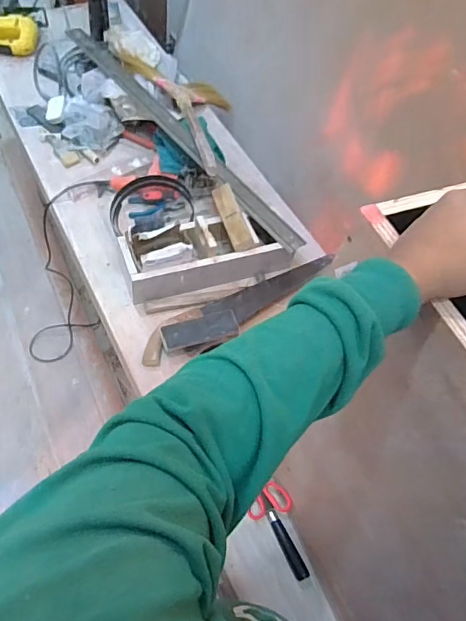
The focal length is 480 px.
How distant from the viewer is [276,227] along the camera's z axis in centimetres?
115.9

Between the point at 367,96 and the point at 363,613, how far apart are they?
1044mm

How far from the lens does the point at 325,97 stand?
51.25 inches

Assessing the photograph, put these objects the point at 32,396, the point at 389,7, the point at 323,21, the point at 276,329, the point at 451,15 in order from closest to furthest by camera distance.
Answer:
the point at 276,329 → the point at 451,15 → the point at 389,7 → the point at 323,21 → the point at 32,396

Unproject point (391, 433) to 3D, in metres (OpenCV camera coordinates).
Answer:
(0.169, 0.137, 0.531)

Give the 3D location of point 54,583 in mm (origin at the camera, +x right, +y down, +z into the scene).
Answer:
(-69, 106, 168)

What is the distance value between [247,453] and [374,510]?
0.350 m

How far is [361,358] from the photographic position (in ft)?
1.252

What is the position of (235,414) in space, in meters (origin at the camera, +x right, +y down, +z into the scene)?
(0.000, 0.073, 0.326)

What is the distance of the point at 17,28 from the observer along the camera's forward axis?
5.108ft

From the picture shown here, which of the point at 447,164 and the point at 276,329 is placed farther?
the point at 447,164

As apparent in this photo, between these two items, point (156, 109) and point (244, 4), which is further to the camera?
point (244, 4)

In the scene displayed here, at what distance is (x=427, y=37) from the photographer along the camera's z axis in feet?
3.271

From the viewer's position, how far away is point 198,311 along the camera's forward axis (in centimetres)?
110.4

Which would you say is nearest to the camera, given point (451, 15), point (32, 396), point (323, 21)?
point (451, 15)

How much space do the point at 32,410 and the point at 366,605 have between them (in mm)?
1136

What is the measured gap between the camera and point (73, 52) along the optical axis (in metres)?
1.427

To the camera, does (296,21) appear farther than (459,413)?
Yes

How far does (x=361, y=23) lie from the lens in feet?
3.731

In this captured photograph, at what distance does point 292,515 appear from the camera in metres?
0.863

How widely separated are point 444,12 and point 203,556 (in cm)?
104.1

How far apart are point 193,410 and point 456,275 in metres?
0.233

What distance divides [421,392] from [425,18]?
820 mm
